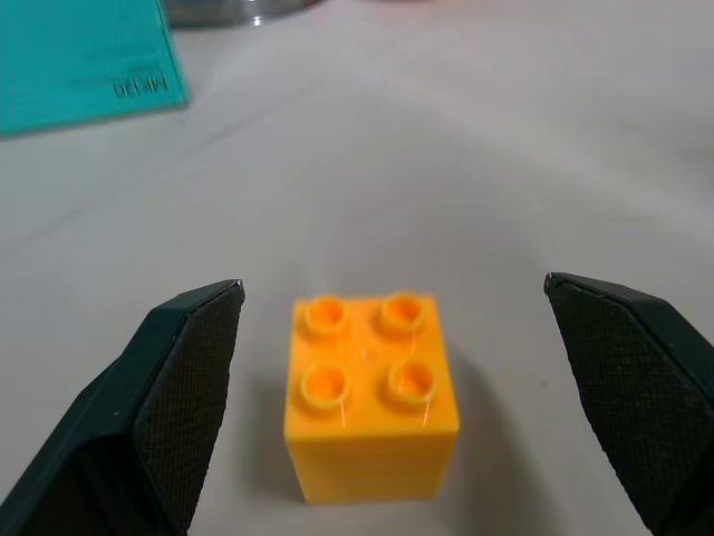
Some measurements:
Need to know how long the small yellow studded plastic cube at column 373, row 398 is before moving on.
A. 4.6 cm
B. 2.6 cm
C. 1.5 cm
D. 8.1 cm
A

